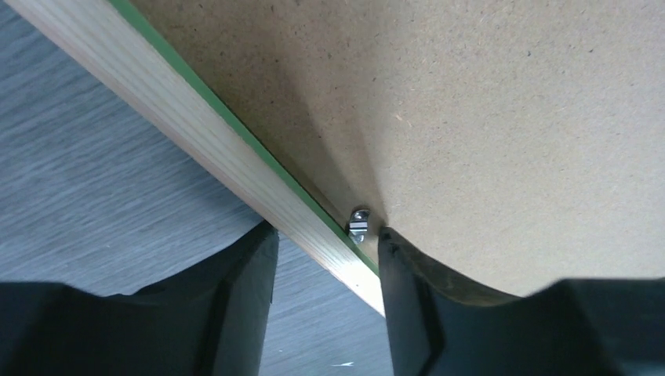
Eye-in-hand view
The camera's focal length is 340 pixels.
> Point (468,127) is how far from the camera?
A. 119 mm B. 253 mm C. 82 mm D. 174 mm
A. 119 mm
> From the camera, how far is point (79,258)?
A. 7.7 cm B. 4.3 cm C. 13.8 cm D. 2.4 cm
C. 13.8 cm
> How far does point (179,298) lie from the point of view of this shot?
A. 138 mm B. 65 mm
B. 65 mm
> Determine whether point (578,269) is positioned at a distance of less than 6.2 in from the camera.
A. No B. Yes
A. No
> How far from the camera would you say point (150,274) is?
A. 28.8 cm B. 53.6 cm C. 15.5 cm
C. 15.5 cm
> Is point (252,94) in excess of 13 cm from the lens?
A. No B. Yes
A. No
